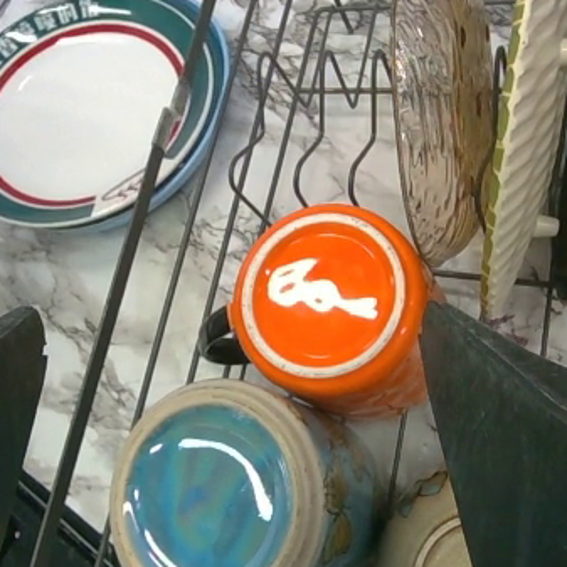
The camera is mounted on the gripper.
If a robot mixed up left and right and fetched what it thought was the right one of the blue mug near column 246, row 498 and the orange mug near column 332, row 290 in this image, which would it bring, the orange mug near column 332, row 290 or the blue mug near column 246, row 498?
the blue mug
If detections are sorted by top-left-origin y in ascending order, which comes first, the orange mug near column 332, row 290 or the blue mug near column 246, row 498?
the orange mug
To carry something from the orange mug near column 332, row 290 over to the blue mug near column 246, row 498, which direction in the camera image does the arm travel, left or right?
left
